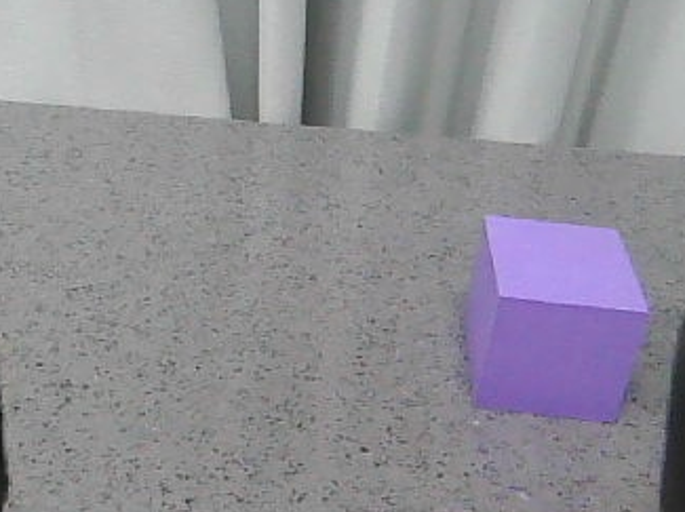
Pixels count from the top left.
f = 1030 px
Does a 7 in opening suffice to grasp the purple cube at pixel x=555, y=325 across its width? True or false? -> true
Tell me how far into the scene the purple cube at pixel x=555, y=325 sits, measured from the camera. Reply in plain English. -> Seen from the camera, the purple cube at pixel x=555, y=325 lies at a depth of 41.7 cm.
